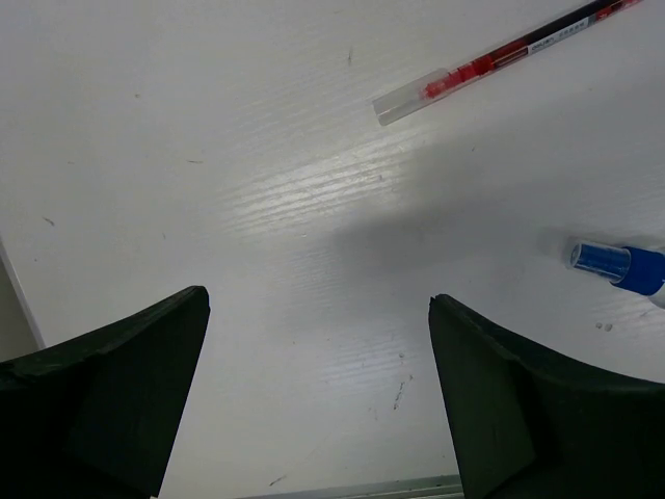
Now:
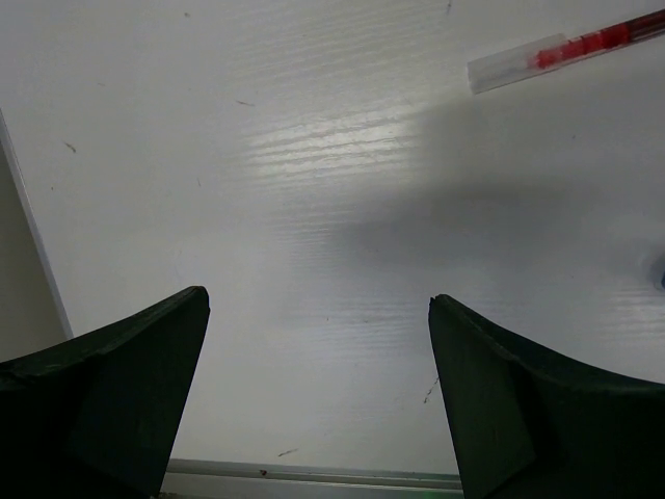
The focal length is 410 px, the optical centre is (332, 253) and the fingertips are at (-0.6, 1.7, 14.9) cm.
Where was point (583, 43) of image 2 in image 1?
[459, 74]
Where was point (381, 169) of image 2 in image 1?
[319, 201]
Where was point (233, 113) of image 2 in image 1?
[185, 172]
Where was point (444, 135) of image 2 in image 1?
[366, 164]
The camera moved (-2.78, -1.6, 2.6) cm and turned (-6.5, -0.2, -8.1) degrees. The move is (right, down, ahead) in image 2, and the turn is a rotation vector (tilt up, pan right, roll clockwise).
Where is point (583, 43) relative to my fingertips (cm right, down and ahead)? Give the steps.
Same point in image 1: (459, 74)
Lens distortion: small
Corrected for the turn = (459, 74) rotated by (6.5, 0.2, 8.1) degrees = (497, 37)
Parallax in x = 497 - 583 = -86 px
Pixels from centre = 497 - 332 = 165 px
Depth = (focal length * move right - pixels from centre * move ahead) / parallax = (410 * (-2.78) - 165 * 2.6) / (-86) = (-1139.8 - 429) / (-86) = -1568.8 / (-86) = 18.2 cm
Right of the camera: about 11.3 cm
Down from the camera: about -9.4 cm
From the fingertips = (right, down, depth) - fingertips = (11.3, -9.4, 18.2) - (-0.6, 1.7, 14.9) = (11.9, -11.1, 3.3) cm
Between the fingers? no
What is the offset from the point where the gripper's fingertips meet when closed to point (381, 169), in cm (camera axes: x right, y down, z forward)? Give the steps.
Same point in image 1: (319, 201)
Lens distortion: small
Corrected for the turn = (319, 201) rotated by (6.5, 0.2, 8.1) degrees = (331, 152)
Parallax in x = 331 - 381 = -50 px
Pixels from centre = 331 - 332 = -1 px
Depth = (focal length * move right - pixels from centre * move ahead) / parallax = (410 * (-2.78) - (-1) * 2.6) / (-50) = (-1139.8 - (-2.6)) / (-50) = -1137.2 / (-50) = 22.7 cm
Right of the camera = (x - centre x) * depth / focal length = (381 - 332) * 22.7 / 410 = 2.7 cm
Down from the camera = (y - centre y) * depth / focal length = (169 - 253) * 22.7 / 410 = -4.7 cm
From the fingertips = (right, down, depth) - fingertips = (2.7, -4.7, 22.7) - (-0.6, 1.7, 14.9) = (3.3, -6.4, 7.8) cm
Between the fingers? no
